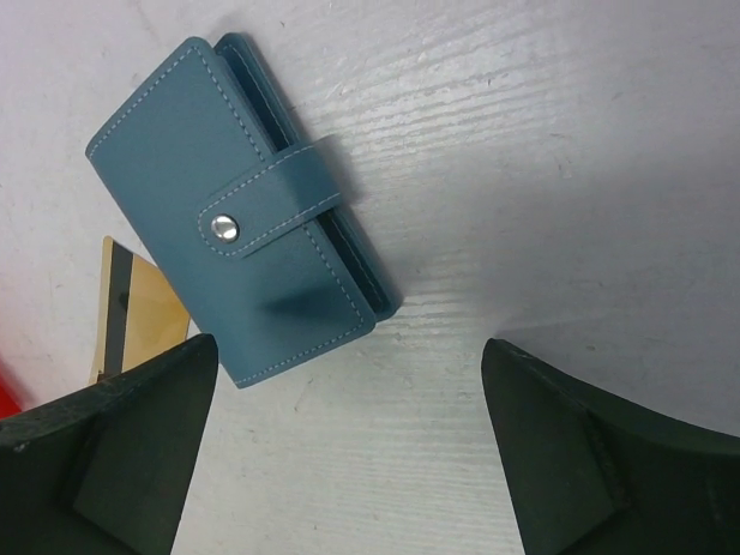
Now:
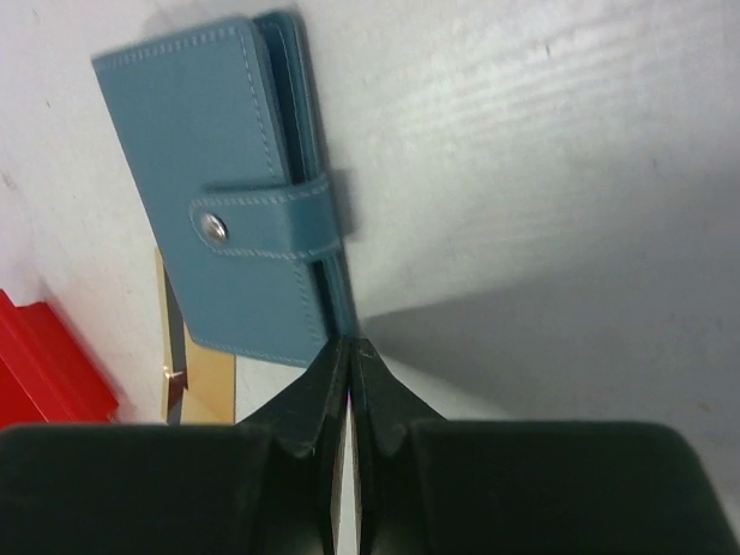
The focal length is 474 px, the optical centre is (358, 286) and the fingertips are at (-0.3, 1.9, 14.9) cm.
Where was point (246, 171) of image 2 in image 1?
[239, 165]
